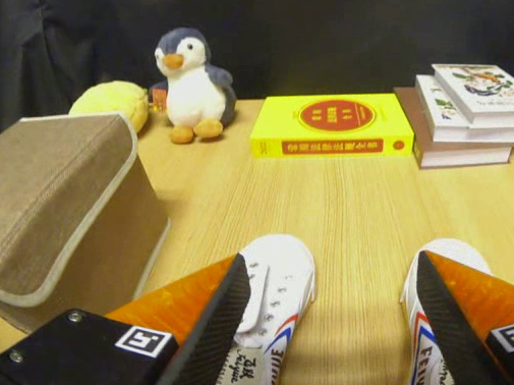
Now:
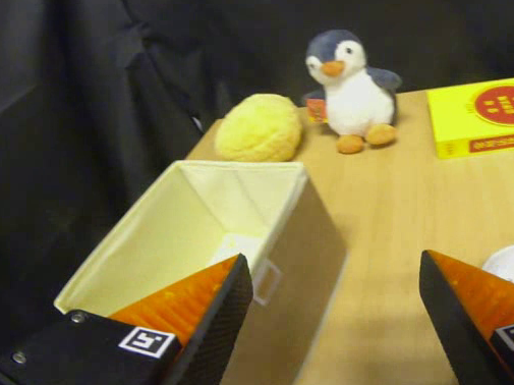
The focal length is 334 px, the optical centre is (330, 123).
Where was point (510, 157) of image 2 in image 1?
[322, 162]
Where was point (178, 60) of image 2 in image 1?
[69, 47]
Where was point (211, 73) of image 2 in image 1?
[96, 64]
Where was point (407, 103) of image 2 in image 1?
[248, 107]
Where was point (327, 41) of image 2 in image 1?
[174, 36]
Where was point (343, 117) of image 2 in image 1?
[177, 108]
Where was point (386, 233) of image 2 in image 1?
[179, 214]
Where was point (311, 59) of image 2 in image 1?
[158, 51]
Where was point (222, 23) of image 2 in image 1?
[111, 16]
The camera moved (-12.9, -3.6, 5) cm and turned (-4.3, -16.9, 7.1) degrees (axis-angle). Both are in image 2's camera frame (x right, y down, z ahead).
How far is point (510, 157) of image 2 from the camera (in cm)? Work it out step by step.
Same point in image 1: (322, 162)
Lens distortion: too large to triangulate
Depth ≈ 45.3 cm
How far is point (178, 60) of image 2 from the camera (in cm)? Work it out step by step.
Same point in image 1: (69, 47)
Lens distortion: too large to triangulate
Depth ≈ 95.6 cm
